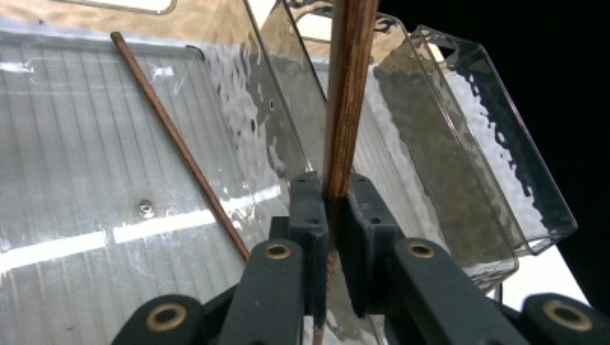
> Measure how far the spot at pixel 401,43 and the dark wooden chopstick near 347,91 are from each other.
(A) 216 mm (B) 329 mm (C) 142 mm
(B) 329 mm
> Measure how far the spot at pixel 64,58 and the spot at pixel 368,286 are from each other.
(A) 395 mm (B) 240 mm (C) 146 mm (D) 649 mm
(B) 240 mm
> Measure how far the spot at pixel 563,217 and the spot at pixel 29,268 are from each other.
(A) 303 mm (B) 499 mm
(B) 499 mm
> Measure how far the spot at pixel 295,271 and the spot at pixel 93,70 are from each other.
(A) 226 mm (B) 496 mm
(A) 226 mm
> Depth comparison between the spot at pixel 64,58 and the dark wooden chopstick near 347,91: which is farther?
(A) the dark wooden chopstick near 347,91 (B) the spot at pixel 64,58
(B) the spot at pixel 64,58
